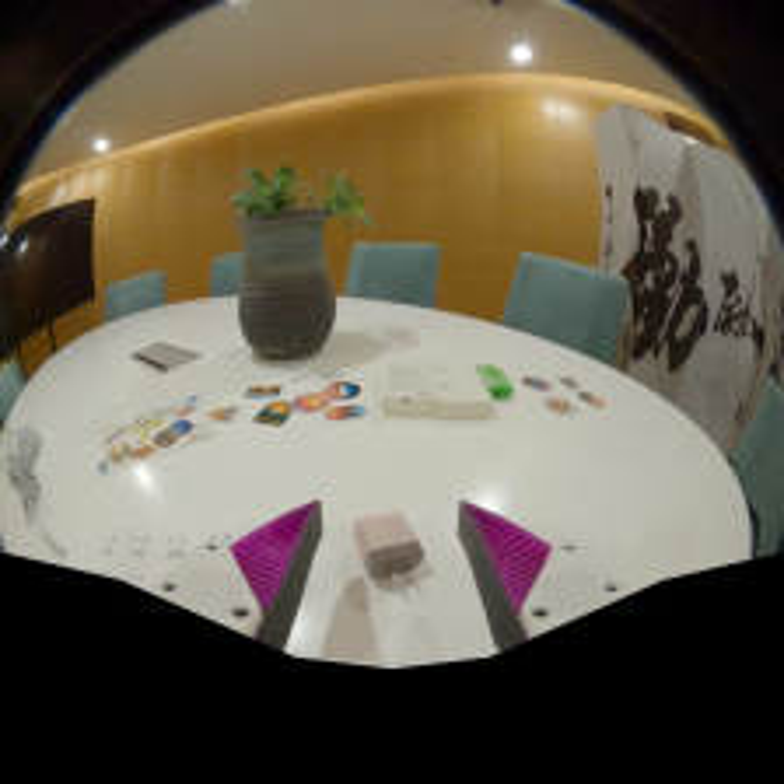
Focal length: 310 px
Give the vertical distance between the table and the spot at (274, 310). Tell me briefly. It's 0.109 m up.
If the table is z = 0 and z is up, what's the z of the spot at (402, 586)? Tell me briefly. It's 0.000 m up.
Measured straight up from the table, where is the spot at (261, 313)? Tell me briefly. Its height is 0.105 m.
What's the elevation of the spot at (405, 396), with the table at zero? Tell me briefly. It's 0.028 m up.
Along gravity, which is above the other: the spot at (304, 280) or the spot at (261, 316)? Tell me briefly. The spot at (304, 280) is higher.
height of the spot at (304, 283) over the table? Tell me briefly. Its height is 0.150 m.
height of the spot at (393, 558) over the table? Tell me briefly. Its height is 0.030 m.
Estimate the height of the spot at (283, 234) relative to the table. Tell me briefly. Its height is 0.242 m.
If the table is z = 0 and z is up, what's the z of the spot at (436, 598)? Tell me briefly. Its height is 0.000 m.
